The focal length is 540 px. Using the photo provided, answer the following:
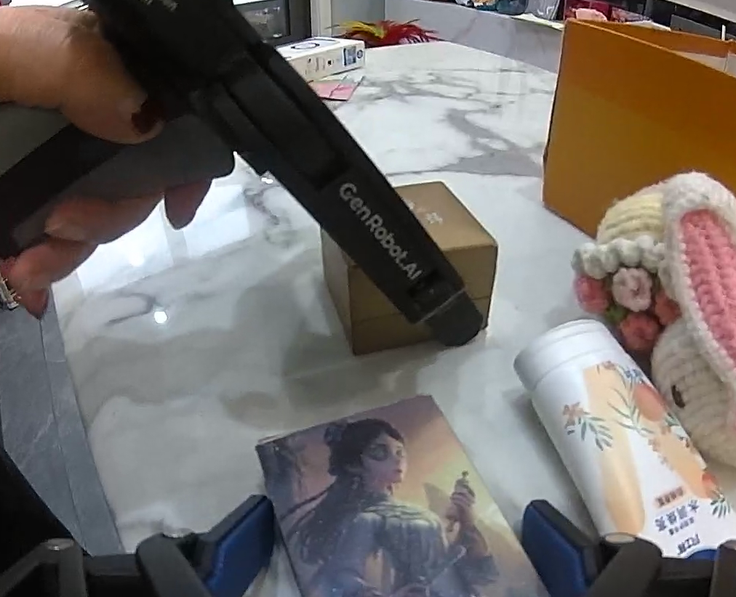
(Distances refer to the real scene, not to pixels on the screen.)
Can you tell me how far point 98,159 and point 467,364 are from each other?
0.147 metres

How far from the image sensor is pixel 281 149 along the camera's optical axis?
0.137 meters

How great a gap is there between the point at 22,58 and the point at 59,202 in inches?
1.91

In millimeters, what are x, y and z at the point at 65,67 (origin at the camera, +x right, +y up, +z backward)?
(-82, 66, -121)

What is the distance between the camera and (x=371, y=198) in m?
0.145

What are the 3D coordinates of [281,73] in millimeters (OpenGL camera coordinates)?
(-23, 60, -134)

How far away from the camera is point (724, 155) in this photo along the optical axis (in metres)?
0.184

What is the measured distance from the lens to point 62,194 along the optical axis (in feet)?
0.482

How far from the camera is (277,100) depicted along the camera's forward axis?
0.134 m

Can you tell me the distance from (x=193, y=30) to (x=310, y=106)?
3.9cm

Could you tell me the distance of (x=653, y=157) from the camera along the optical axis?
21.8 cm

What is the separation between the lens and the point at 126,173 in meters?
0.153

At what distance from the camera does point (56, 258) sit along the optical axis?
156mm

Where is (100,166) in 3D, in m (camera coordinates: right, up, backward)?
(-0.081, 0.042, -0.148)

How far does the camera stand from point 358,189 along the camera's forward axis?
0.470ft
